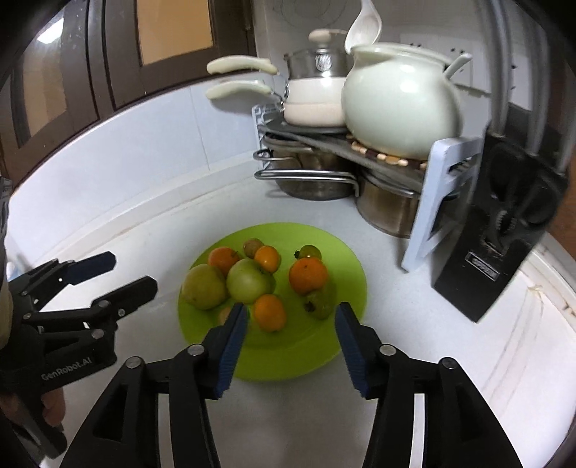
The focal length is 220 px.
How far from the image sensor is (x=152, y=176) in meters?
0.395

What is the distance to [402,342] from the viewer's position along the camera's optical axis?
195 millimetres

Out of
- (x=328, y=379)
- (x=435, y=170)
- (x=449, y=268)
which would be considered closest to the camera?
(x=435, y=170)

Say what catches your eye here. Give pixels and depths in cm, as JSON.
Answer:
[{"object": "orange", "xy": [269, 312], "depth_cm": 20.5}, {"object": "lime-green plate", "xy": [288, 360], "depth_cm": 18.4}]

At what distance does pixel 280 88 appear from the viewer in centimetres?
41.0

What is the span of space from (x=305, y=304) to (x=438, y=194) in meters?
0.169

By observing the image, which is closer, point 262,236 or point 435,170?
point 435,170

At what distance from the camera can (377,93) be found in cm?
16.9

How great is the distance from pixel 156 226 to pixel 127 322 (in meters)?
0.229

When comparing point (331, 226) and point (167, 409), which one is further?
point (331, 226)

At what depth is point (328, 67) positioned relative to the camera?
260 mm

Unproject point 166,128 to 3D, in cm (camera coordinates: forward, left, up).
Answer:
(35.4, 25.5, 24.2)

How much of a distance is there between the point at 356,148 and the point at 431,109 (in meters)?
0.109

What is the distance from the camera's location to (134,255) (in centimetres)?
34.0

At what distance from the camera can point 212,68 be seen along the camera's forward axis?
0.285 meters

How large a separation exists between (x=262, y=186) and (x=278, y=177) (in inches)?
5.50

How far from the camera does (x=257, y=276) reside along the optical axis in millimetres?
222

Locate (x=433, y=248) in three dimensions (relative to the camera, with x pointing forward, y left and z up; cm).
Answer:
(25.6, -19.2, -0.2)
